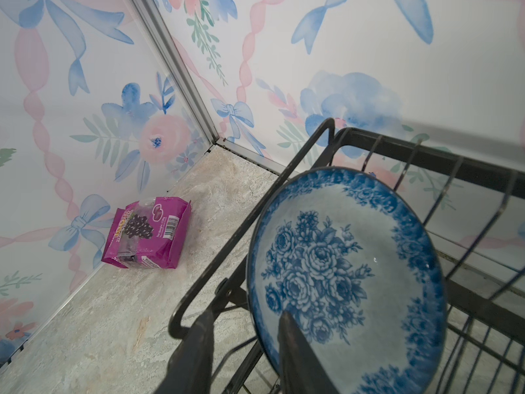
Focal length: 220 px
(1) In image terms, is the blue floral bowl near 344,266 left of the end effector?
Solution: no
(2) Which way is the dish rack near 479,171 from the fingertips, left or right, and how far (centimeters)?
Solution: right by 14.6 cm
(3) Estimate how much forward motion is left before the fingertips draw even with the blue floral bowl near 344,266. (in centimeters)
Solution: 5.2 cm
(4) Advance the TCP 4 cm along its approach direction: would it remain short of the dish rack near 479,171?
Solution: yes
